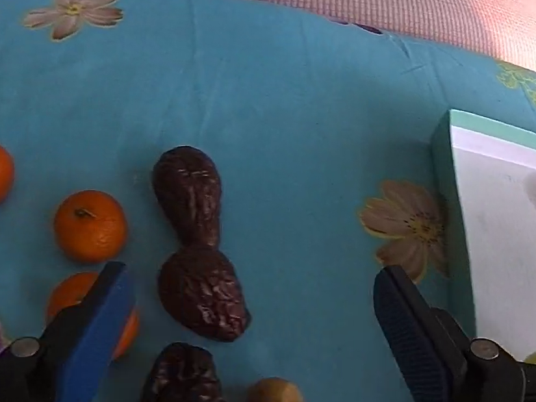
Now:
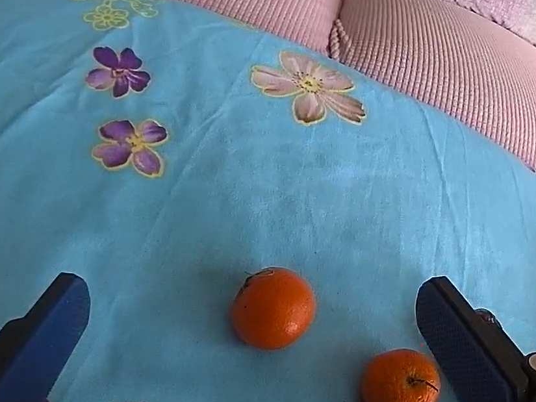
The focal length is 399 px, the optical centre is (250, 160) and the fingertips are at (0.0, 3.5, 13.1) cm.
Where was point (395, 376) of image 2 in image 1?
[65, 211]
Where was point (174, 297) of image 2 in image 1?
out of view
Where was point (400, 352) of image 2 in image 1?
[79, 192]
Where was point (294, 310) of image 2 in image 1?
out of view
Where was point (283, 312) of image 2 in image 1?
out of view
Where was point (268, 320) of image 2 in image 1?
out of view
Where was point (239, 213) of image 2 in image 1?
out of view
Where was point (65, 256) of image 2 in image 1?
out of view
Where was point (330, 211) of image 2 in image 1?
[59, 99]
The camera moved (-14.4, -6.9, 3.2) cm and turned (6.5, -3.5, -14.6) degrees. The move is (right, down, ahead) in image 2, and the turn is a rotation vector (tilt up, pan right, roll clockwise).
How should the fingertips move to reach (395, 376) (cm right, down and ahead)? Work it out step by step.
Match in image 1: (65, 211)
Lens distortion: too large to triangulate
Estimated depth ≈ 14.4 cm
Right of the camera ≈ 6.2 cm
Down from the camera ≈ 9.2 cm
From the fingertips = (right, down, depth) - fingertips = (6.2, 9.2, 14.4) - (0.0, 3.5, 13.1) = (6.2, 5.7, 1.3) cm
Between the fingers? no
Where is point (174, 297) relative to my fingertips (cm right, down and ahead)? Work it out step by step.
Match in image 1: out of view, so can't triangulate
Estimated depth ≈ 16.3 cm
Right of the camera ≈ -3.3 cm
Down from the camera ≈ 5.9 cm
From the fingertips = (right, down, depth) - fingertips = (-3.3, 5.9, 16.3) - (0.0, 3.5, 13.1) = (-3.3, 2.4, 3.2) cm
Between the fingers? no
